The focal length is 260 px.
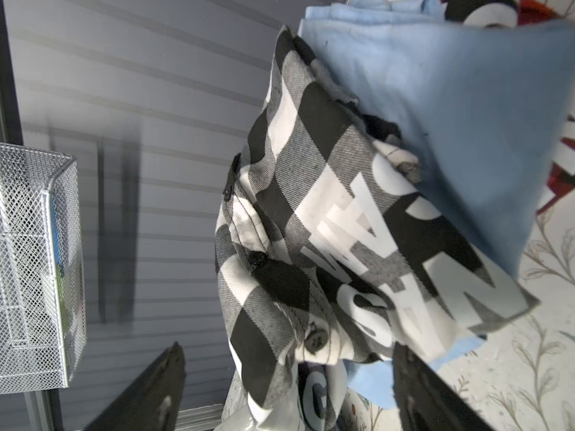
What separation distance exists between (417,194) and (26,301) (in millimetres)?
534

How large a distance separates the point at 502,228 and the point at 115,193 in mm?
529

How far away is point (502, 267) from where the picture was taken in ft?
0.368

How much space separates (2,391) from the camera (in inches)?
17.16

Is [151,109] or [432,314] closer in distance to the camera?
[432,314]

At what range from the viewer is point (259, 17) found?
397mm

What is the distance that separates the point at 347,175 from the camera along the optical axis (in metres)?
0.128

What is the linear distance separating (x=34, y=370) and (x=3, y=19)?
1.575 ft

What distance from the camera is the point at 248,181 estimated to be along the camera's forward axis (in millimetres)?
211

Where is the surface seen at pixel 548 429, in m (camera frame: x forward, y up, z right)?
(0.150, -0.115, 0.151)

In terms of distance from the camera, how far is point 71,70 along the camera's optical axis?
1.193 feet

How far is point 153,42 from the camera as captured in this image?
37.6 cm

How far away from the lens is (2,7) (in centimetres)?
31.5

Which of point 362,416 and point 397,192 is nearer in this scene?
point 397,192

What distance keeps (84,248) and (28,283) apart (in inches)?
4.84

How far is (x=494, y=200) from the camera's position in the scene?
102 mm

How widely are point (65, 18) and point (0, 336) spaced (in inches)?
17.09

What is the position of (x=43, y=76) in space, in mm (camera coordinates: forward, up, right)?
(358, 177, -334)

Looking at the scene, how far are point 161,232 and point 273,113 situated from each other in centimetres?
42.4

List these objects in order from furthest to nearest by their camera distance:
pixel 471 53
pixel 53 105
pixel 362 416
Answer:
pixel 53 105 → pixel 362 416 → pixel 471 53

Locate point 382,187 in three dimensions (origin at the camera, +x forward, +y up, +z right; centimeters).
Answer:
(11.6, 1.2, 4.3)

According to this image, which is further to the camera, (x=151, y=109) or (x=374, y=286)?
(x=151, y=109)

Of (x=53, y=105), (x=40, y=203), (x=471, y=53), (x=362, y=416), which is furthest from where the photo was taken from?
(x=53, y=105)
